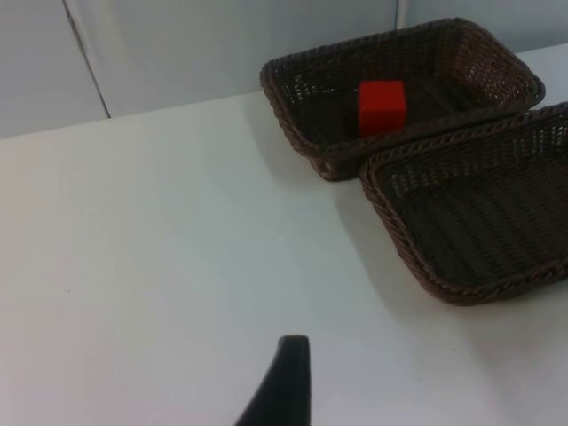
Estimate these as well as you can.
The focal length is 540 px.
Out of the surface at (524, 409) and the surface at (256, 80), the one further from the camera is the surface at (256, 80).
Comparing the surface at (549, 47) with the surface at (145, 319), the nearer to the camera is the surface at (145, 319).
The z-distance from the camera to the surface at (388, 35) is 69.1 cm.
